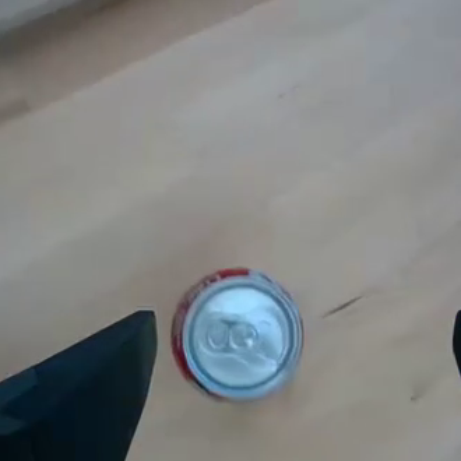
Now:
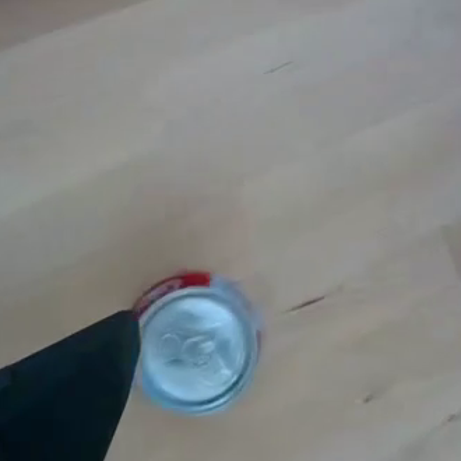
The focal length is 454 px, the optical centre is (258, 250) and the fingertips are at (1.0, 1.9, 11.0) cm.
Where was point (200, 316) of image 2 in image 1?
[243, 304]
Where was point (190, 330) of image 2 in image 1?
[234, 317]
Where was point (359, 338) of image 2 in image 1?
[398, 336]
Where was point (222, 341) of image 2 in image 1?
[265, 327]
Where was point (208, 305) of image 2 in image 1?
[250, 292]
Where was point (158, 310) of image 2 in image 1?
[203, 303]
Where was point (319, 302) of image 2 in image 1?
[356, 303]
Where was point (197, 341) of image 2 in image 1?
[241, 328]
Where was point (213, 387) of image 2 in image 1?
[258, 372]
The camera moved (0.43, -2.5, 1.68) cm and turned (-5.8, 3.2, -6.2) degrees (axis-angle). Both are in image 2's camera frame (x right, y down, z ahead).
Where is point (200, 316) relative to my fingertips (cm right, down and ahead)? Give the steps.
In image 1: (243, 304)
Lens distortion: small
With the camera's turn undone = (243, 304) rotated by (5.8, -3.2, 6.2) degrees = (214, 255)
Parallax in y = 255 - 316 = -61 px
Pixels from centre = 255 - 250 = 5 px
Depth = (focal length × move down - pixels from centre × move ahead) / parallax = (454 × (-2.5) - 5 × 1.68) / (-61) = (-1135 - 8.4) / (-61) = -1143.4 / (-61) = 18.7 cm
Right of the camera = (x - centre x) × depth / focal length = (200 - 258) × 18.7 / 454 = -2.4 cm
Down from the camera = (y - centre y) × depth / focal length = (316 - 250) × 18.7 / 454 = 2.7 cm
Offset = (right, down, depth) - fingertips = (-2.4, 2.7, 18.7) - (1.0, 1.9, 11.0) = (-3.4, 0.8, 7.7) cm
Is that point where the fingertips would close? no
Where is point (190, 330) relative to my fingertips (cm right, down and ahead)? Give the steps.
In image 1: (234, 317)
Lens distortion: small
With the camera's turn undone = (234, 317) rotated by (5.8, -3.2, 6.2) degrees = (204, 267)
Parallax in y = 267 - 330 = -63 px
Pixels from centre = 267 - 250 = 17 px
Depth = (focal length × move down - pixels from centre × move ahead) / parallax = (454 × (-2.5) - 17 × 1.68) / (-63) = (-1135 - 28.56) / (-63) = -1163.56 / (-63) = 18.5 cm
Right of the camera = (x - centre x) × depth / focal length = (190 - 258) × 18.5 / 454 = -2.8 cm
Down from the camera = (y - centre y) × depth / focal length = (330 - 250) × 18.5 / 454 = 3.3 cm
Offset = (right, down, depth) - fingertips = (-2.8, 3.3, 18.5) - (1.0, 1.9, 11.0) = (-3.8, 1.4, 7.5) cm
Is that point where the fingertips would close? no
